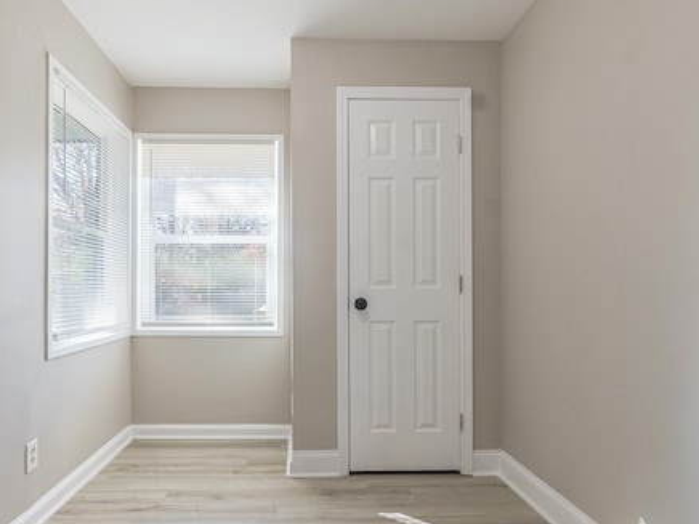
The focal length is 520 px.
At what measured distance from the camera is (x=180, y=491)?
259 cm

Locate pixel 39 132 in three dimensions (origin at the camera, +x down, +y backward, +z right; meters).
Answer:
(-0.58, -2.28, -1.39)

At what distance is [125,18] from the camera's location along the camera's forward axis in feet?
8.83

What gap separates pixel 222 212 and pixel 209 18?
1.35 meters

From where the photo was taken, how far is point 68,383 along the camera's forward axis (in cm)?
250

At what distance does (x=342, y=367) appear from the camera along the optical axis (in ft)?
9.51

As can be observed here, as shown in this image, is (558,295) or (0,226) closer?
(0,226)

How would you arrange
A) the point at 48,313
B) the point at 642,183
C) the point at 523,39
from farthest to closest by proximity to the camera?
the point at 523,39, the point at 48,313, the point at 642,183

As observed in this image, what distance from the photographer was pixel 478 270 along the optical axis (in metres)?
2.99

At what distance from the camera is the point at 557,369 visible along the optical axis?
2.36 meters

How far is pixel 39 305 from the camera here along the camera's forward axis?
7.27 feet

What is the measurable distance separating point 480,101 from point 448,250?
34.3 inches

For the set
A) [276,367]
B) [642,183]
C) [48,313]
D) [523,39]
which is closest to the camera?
[642,183]

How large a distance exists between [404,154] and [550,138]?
2.62ft

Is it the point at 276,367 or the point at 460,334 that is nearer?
the point at 460,334

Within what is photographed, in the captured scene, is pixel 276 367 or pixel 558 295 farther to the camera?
pixel 276 367

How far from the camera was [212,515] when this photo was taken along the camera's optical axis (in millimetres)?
2316

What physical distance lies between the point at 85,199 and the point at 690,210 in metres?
2.79

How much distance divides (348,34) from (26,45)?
5.25 feet

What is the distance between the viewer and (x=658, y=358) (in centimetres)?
171

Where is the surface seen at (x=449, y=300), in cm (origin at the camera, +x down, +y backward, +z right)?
(22, -297, 56)

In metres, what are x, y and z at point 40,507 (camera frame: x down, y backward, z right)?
(1.08, -2.18, -1.36)

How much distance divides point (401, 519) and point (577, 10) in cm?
231
